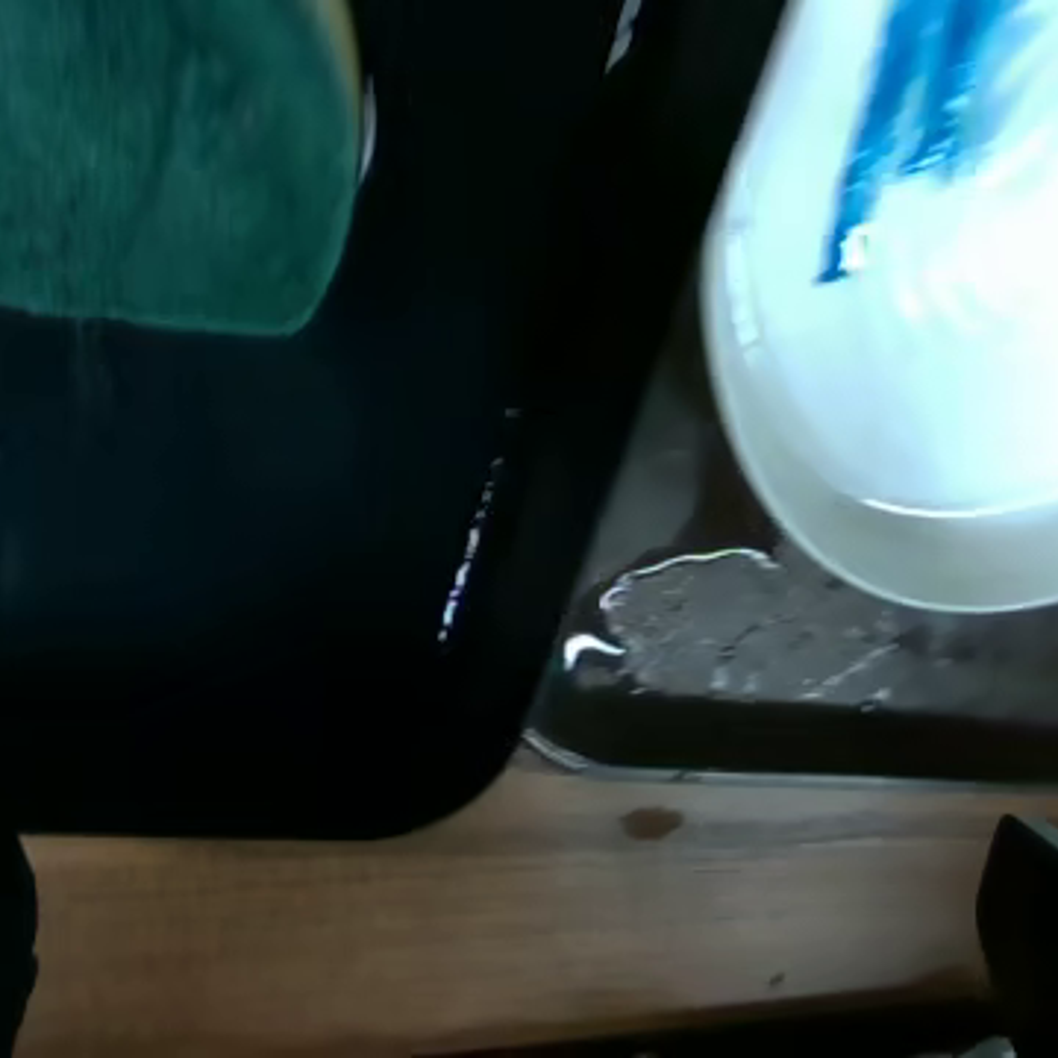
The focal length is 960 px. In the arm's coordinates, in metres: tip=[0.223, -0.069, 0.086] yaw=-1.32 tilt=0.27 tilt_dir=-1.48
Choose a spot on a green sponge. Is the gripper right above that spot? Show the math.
Green sponge: pixel (83, 160)
Going straight down, the gripper lands at: (366, 478)
Gap right in the image ≈ -0.036 m
Gap up in the image ≈ 0.059 m
Image right, in the arm's axes = (cos(yaw), sin(yaw)) = (cos(-1.32), sin(-1.32)) = (0.248, -0.969)
Image up, in the arm's axes = (-sin(yaw), cos(yaw)) = (0.969, 0.248)
Move = gap right × image right + gap up × image up = -0.036 × (0.248, -0.969) + 0.059 × (0.969, 0.248) = (0.048, 0.050) m
Target = tip + move = (0.223, -0.069) + (0.048, 0.050) = (0.271, -0.019) m
Length of the move = √(0.048² + 0.050²) = 0.069 m
Lined up (within 0.02 m)? 0.069 ≥ 0.02, so no
